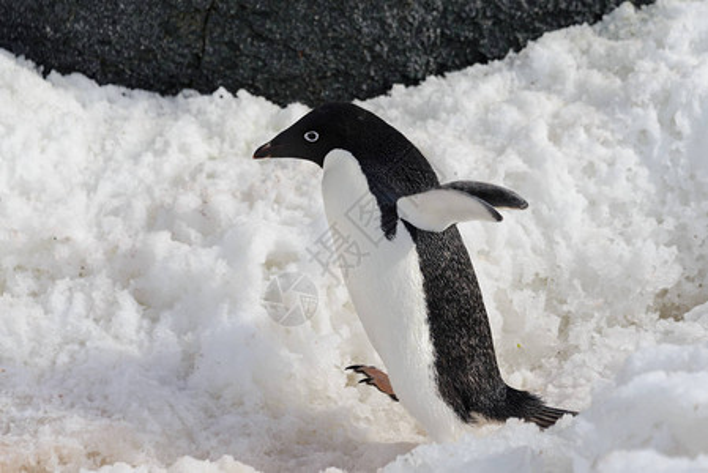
The adelie penguin located at x=412, y=268 — depth? (in feet)

6.5

